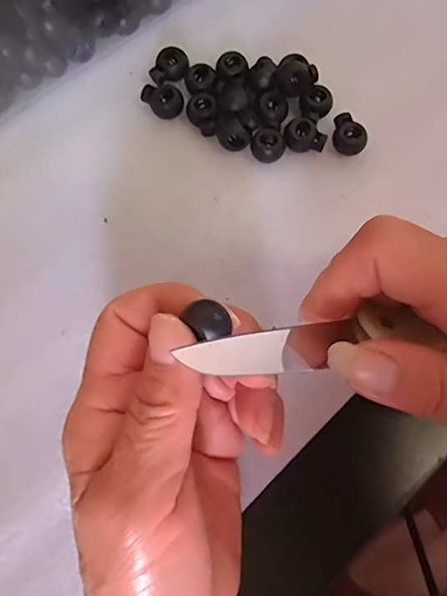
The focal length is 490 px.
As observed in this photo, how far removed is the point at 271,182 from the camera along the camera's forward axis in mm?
271

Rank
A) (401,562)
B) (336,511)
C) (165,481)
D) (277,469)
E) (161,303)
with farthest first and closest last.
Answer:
1. (336,511)
2. (401,562)
3. (277,469)
4. (161,303)
5. (165,481)

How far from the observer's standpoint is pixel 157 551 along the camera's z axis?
0.155 metres

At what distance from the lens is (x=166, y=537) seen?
0.156 m

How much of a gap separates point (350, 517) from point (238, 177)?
0.868 ft

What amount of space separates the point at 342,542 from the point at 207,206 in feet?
0.876

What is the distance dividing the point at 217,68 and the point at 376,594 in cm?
35.3

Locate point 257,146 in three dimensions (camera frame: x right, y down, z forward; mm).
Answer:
(19, -85, 269)

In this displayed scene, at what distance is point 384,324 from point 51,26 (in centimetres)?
22.6

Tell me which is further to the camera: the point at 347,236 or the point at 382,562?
the point at 382,562

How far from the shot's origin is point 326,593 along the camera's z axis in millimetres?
362

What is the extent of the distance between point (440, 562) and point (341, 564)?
71 mm

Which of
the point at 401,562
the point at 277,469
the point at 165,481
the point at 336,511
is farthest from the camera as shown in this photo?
the point at 336,511

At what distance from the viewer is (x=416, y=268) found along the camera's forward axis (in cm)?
15.4

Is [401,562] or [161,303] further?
[401,562]

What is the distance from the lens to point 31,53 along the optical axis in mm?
260

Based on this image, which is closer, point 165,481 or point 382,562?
point 165,481

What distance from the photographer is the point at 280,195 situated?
0.886 ft

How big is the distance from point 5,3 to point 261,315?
0.630ft

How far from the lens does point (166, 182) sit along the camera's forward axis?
0.897ft

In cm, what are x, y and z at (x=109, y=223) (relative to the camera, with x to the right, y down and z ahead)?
(-6.3, -4.1, 27.0)

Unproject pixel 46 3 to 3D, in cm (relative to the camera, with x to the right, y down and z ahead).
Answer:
(-8.8, -14.6, 23.6)

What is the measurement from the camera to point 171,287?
0.186 m
